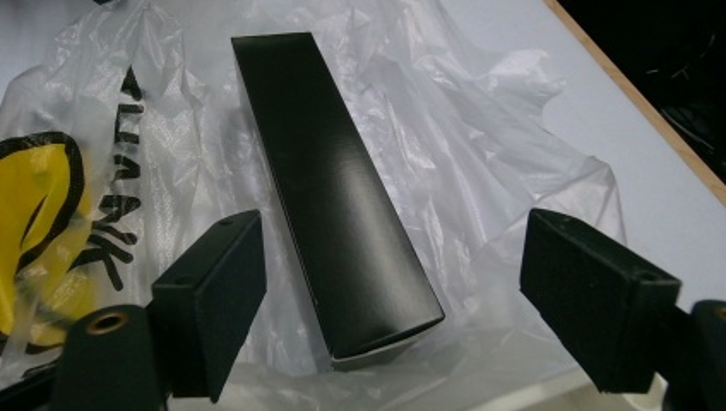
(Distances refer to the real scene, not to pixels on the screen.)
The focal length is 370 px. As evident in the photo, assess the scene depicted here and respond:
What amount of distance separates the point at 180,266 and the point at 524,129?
0.222 m

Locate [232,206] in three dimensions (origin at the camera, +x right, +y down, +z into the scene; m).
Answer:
(-0.073, 0.001, 0.208)

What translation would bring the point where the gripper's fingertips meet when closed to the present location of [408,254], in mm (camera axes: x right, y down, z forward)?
(11, 14, 47)

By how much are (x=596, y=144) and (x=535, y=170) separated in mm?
147

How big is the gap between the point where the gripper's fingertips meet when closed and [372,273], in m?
0.045

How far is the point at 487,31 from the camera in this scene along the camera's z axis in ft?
1.200

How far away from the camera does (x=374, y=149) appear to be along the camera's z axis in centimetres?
24.9

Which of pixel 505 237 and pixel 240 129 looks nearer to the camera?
pixel 505 237

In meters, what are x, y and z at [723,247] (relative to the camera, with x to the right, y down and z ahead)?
(0.268, 0.031, 0.275)

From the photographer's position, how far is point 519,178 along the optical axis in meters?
0.208

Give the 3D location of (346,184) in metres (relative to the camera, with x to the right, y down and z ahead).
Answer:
(-0.007, -0.010, 0.172)

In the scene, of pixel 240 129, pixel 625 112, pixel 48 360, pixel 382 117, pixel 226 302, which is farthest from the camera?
pixel 625 112

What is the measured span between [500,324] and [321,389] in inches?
3.98

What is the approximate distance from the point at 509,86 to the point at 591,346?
9.09 inches

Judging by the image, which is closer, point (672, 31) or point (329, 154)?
point (329, 154)

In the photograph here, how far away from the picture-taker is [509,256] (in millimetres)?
167

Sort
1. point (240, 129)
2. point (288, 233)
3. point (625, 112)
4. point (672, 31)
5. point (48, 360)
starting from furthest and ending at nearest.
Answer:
1. point (672, 31)
2. point (625, 112)
3. point (240, 129)
4. point (288, 233)
5. point (48, 360)

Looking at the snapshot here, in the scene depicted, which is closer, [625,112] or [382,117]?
[382,117]

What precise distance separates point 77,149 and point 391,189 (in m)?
0.168

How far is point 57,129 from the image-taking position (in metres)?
0.184

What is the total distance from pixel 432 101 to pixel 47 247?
232 millimetres

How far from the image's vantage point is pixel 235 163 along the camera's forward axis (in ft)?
0.741

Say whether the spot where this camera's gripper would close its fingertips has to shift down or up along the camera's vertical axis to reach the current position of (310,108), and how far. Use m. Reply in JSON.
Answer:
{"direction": "up", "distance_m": 0.056}

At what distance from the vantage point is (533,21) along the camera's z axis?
392 mm

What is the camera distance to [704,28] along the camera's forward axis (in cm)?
146.5

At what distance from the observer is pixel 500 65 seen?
27.4cm

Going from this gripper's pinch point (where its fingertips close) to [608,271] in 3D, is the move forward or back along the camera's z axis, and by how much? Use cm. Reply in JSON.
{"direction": "back", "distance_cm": 4.3}
